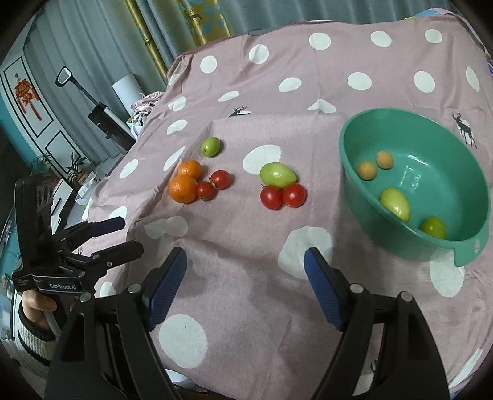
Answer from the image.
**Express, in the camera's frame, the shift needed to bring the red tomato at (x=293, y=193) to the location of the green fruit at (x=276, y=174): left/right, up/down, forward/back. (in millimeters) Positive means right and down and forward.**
[-17, -25, +17]

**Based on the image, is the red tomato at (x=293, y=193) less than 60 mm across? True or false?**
true

